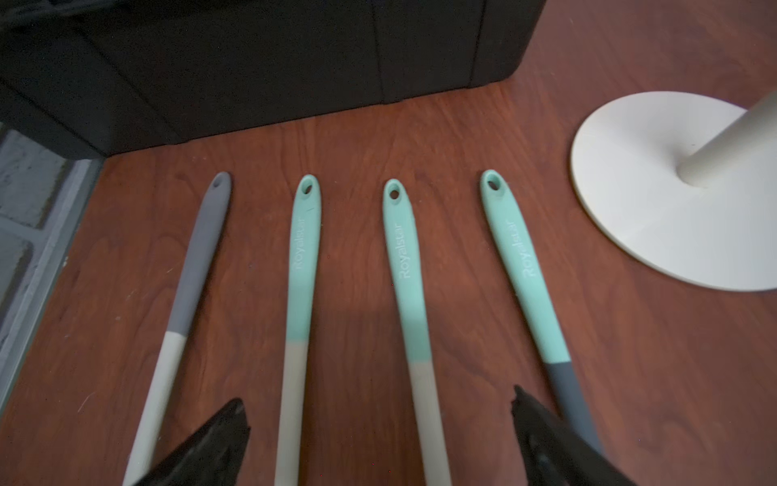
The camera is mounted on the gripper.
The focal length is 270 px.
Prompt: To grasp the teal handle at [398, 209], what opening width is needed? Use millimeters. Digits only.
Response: 17

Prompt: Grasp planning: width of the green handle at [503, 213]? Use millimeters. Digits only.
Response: 17

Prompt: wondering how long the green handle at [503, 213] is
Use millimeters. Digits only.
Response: 114

